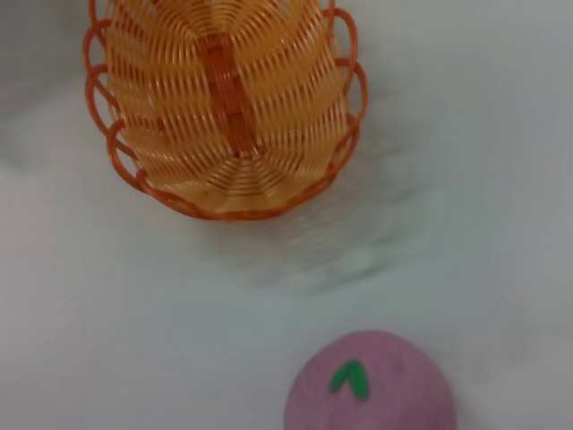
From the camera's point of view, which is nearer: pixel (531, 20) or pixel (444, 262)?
pixel (444, 262)
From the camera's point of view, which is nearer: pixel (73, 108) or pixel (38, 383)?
pixel (38, 383)
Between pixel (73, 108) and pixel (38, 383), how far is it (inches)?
roughly 5.7 inches
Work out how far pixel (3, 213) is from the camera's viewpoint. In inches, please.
roughly 10.8 inches
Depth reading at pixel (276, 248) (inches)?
roughly 10.4 inches
